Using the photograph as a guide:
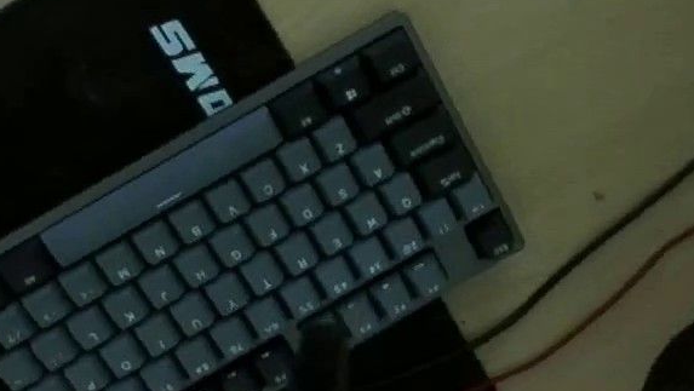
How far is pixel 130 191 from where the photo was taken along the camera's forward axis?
0.412 meters

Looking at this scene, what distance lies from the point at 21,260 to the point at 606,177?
291mm

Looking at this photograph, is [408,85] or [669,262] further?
[669,262]

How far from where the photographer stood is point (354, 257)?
0.428 m

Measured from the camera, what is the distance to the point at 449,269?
1.436 ft

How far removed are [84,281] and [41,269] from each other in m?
0.018

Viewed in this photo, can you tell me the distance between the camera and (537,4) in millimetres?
439

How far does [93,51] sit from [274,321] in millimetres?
147

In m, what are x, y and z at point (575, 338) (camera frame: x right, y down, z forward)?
(0.130, 0.081, 0.491)

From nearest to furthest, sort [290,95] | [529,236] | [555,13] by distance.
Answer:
[290,95], [555,13], [529,236]

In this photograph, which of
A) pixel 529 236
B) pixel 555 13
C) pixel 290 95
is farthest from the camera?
pixel 529 236

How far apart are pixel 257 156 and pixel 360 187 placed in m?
0.050

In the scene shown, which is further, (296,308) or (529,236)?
(529,236)

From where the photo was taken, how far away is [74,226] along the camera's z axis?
41.1 centimetres

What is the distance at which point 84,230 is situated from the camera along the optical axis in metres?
0.411

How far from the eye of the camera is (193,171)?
1.357 feet

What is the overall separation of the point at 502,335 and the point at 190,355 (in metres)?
0.170

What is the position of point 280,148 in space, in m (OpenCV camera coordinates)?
(-0.030, -0.021, 0.416)

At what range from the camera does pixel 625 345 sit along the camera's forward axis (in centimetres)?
49.7

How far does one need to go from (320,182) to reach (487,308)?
0.126 m

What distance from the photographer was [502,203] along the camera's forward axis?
434 millimetres

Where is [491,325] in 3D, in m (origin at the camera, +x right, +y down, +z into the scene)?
(0.080, 0.072, 0.481)

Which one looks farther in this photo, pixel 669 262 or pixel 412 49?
pixel 669 262
